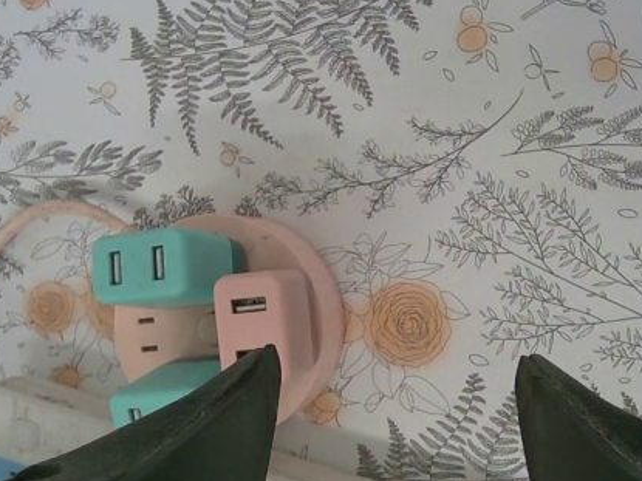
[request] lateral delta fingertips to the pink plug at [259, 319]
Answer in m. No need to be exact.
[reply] For the pink plug at [259, 319]: 0.05 m left.
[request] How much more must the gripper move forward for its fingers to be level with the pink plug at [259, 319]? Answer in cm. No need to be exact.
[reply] 5 cm more.
